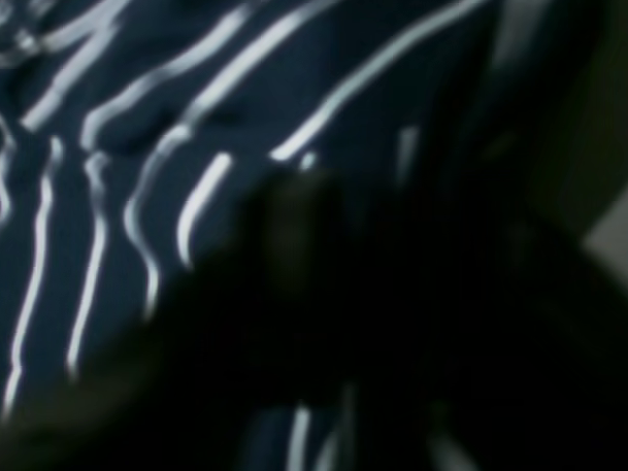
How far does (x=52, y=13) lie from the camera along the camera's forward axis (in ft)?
0.69

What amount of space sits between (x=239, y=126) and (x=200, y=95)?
15 millimetres

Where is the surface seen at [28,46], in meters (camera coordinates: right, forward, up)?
(-0.095, 0.207, 0.064)

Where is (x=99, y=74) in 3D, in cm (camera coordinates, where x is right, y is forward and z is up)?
(-5.7, 16.5, 4.4)

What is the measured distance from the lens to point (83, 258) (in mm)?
162

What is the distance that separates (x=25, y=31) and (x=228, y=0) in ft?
0.35

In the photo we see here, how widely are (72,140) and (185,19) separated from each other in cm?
4.9

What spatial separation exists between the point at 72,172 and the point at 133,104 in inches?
1.14

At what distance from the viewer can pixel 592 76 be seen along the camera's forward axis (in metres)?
0.10

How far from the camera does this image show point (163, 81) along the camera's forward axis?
0.15m

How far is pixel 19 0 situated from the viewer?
0.23m

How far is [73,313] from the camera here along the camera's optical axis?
16.0cm

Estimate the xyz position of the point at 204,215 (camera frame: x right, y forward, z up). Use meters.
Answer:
(-0.025, 0.141, 0.005)

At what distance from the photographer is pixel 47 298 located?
0.17 meters

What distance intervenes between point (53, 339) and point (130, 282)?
33mm

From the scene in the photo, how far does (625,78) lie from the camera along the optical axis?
10.3cm

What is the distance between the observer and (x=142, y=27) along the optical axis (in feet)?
0.52

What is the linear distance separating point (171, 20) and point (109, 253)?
0.06 m
